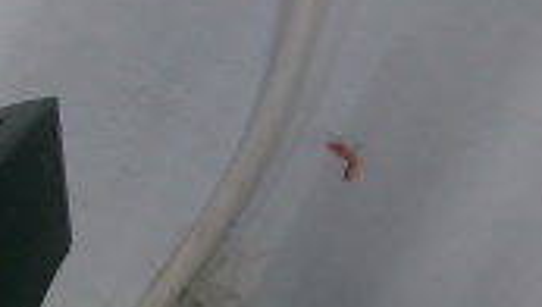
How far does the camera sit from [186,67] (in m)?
0.181

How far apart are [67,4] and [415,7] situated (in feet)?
0.305

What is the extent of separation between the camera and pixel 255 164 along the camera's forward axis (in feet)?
0.592

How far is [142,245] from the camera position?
0.186 metres

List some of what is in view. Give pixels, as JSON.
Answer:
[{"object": "white cable", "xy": [264, 145]}]

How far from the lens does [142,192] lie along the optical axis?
185 mm

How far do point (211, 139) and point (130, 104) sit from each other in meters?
0.024

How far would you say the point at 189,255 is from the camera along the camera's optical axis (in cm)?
18.4

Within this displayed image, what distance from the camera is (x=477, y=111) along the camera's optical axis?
0.175 m

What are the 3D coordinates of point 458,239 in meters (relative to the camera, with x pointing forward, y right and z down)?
(0.178, 0.049, 0.022)

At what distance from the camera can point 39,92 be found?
0.186 metres

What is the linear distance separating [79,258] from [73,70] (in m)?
0.052

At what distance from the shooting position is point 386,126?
7.00 inches

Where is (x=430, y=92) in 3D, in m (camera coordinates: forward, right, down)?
(0.176, 0.041, -0.016)

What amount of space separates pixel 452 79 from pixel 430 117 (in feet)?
0.036
